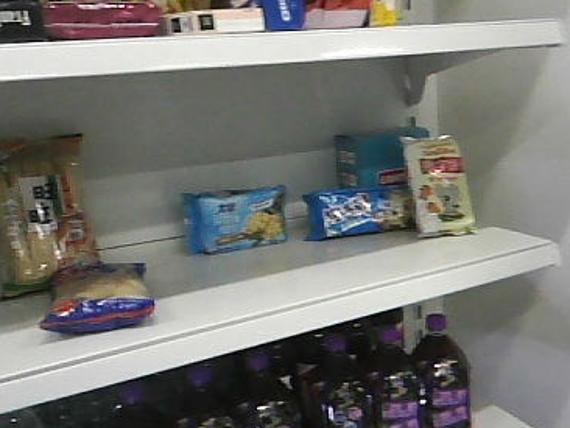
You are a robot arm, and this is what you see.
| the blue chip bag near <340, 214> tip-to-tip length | 16.4 cm |
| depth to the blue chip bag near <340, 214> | 114.0 cm |
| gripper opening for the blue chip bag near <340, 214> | 6.8 cm |
